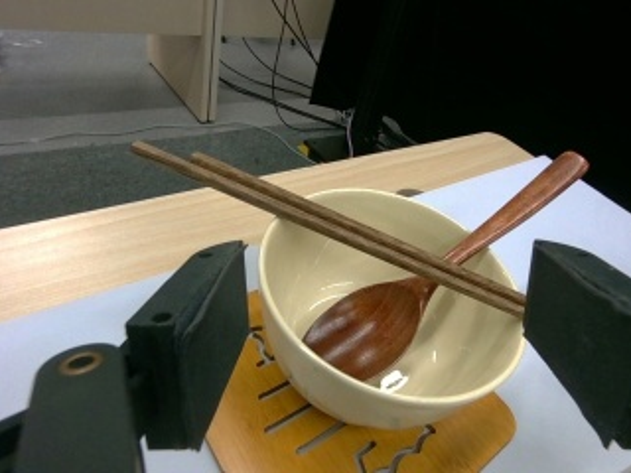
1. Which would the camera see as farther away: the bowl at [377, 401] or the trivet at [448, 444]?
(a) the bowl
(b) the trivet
(b) the trivet
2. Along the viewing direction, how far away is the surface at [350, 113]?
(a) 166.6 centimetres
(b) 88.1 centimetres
(a) 166.6 centimetres
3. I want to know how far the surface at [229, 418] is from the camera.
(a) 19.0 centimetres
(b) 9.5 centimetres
(a) 19.0 centimetres
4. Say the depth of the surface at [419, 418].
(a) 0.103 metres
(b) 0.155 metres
(b) 0.155 metres
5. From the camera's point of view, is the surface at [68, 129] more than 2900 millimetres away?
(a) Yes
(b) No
(b) No
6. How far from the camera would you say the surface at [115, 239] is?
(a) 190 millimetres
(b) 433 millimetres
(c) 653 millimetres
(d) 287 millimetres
(d) 287 millimetres
